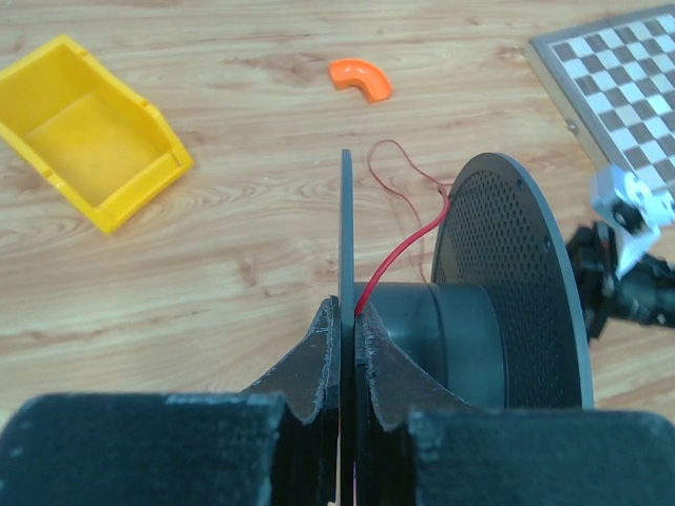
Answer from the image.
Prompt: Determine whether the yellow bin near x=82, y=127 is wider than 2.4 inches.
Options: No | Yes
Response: Yes

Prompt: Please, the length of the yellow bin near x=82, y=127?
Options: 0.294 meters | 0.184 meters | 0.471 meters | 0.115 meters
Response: 0.184 meters

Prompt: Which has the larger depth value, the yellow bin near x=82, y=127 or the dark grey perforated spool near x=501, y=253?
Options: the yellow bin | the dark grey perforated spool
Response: the yellow bin

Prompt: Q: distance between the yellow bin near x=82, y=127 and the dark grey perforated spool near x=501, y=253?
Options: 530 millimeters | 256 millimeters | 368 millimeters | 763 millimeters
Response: 530 millimeters

